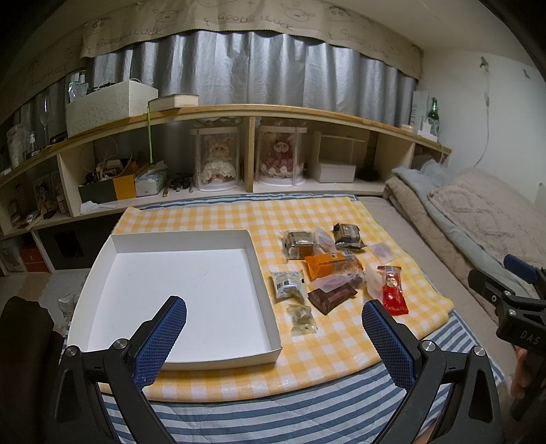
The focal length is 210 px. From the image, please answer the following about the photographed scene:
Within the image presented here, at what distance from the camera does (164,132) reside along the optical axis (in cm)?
71.7

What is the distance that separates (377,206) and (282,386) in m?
0.702

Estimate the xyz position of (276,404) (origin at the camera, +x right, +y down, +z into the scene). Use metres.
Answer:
(0.003, 0.214, 0.212)

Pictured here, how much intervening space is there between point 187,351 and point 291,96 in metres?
0.973

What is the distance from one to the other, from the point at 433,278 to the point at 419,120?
35.45 inches

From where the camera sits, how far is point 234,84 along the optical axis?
0.706 metres

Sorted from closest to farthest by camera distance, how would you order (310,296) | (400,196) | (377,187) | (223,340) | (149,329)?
(149,329) → (223,340) → (310,296) → (400,196) → (377,187)

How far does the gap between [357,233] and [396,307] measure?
21.9 cm

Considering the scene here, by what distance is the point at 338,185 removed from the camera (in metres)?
0.794

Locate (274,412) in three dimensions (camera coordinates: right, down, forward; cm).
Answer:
(0.1, 22.1, 20.2)

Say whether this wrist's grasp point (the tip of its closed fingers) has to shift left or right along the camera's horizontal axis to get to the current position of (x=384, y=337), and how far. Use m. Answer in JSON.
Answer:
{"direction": "right", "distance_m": 0.050}

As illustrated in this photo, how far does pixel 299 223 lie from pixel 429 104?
3.477ft

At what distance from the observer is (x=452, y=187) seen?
21.99 inches

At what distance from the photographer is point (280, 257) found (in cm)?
45.9

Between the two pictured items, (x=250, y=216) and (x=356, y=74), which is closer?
(x=250, y=216)

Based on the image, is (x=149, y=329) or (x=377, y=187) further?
(x=377, y=187)

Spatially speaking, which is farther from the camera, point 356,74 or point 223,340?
point 356,74

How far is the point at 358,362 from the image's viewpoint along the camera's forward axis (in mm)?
261

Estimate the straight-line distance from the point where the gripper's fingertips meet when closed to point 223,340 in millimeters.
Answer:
208

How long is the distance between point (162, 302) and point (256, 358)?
193 millimetres

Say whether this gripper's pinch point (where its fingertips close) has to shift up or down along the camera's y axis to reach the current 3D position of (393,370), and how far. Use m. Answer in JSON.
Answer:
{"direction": "down", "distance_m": 0.021}

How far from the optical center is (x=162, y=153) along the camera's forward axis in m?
0.757

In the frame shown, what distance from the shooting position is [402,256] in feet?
1.566

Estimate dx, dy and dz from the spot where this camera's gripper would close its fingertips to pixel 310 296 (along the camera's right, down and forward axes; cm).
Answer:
(6.8, 7.2, 25.1)

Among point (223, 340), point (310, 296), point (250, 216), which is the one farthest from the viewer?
point (250, 216)

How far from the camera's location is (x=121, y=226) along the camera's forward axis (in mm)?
450

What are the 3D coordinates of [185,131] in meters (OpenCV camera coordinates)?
(-0.365, -0.443, 0.741)
